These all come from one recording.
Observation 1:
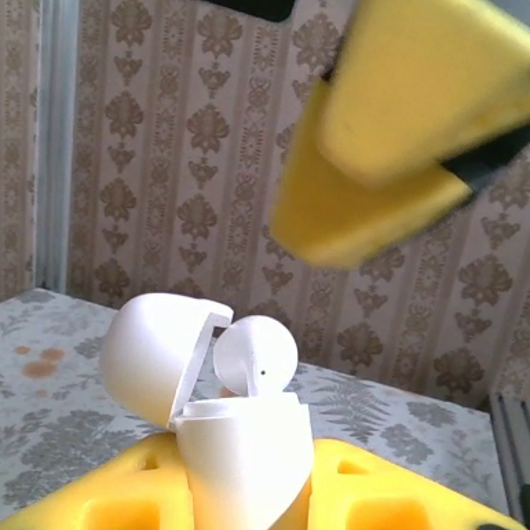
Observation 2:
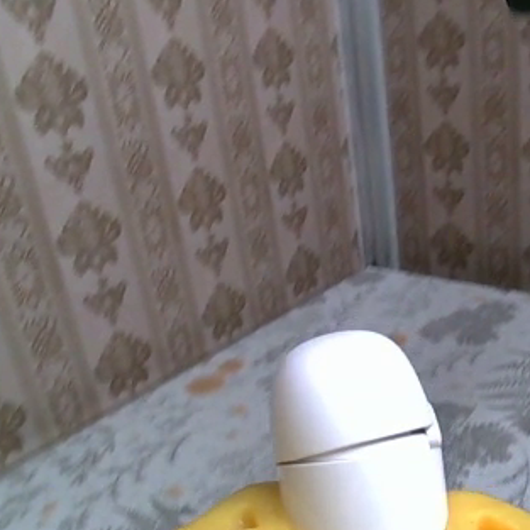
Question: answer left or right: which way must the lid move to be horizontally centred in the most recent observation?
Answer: Left.

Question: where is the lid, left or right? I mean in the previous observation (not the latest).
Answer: Left.

